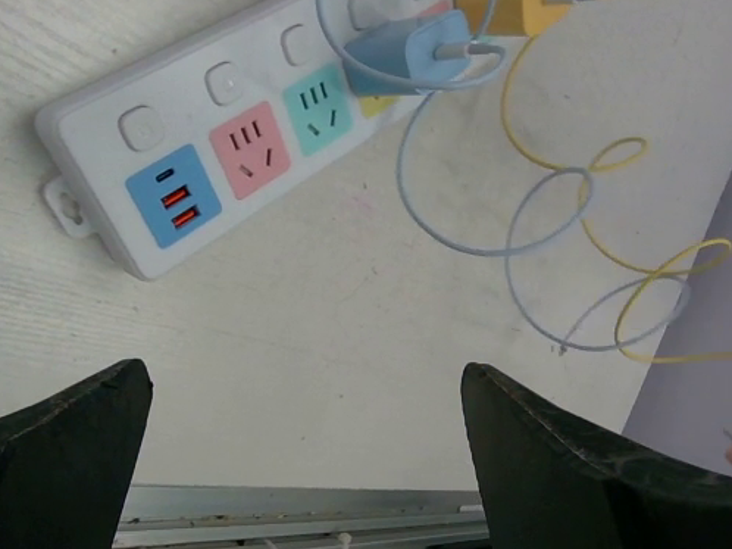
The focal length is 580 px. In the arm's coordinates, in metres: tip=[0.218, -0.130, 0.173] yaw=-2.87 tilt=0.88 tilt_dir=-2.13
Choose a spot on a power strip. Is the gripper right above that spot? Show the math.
Power strip: at (190, 139)
Spot straight below the gripper: (87, 261)
Gap right in the picture ≈ 0.038 m
Gap up in the picture ≈ 0.053 m
Picture right, in the arm's axes = (cos(yaw), sin(yaw)) = (cos(-2.87), sin(-2.87)) = (-0.963, -0.268)
Picture up, in the arm's axes = (-sin(yaw), cos(yaw)) = (0.268, -0.963)
Move = gap right × picture right + gap up × picture up = 0.038 × (-0.963, -0.268) + 0.053 × (0.268, -0.963) = (-0.022, -0.061) m
Goal = tip + move = (0.218, -0.130) + (-0.022, -0.061) = (0.196, -0.191) m
Length of the move = √((-0.022)² + (-0.061)²) = 0.065 m
Lined up (within 0.02 m)? 0.065 ≥ 0.02, so no
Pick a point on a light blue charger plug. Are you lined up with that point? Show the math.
Light blue charger plug: at (399, 47)
Spot straight below the gripper: (87, 261)
Gap right in the picture ≈ 0.117 m
Gap up in the picture ≈ 0.090 m
Picture right, in the arm's axes = (cos(yaw), sin(yaw)) = (cos(-2.87), sin(-2.87)) = (-0.963, -0.268)
Picture up, in the arm's axes = (-sin(yaw), cos(yaw)) = (0.268, -0.963)
Move = gap right × picture right + gap up × picture up = 0.117 × (-0.963, -0.268) + 0.090 × (0.268, -0.963) = (-0.089, -0.118) m
Goal = tip + move = (0.218, -0.130) + (-0.089, -0.118) = (0.129, -0.248) m
Length of the move = √((-0.089)² + (-0.118)²) = 0.148 m
Lined up (within 0.02 m)? 0.148 ≥ 0.02, so no
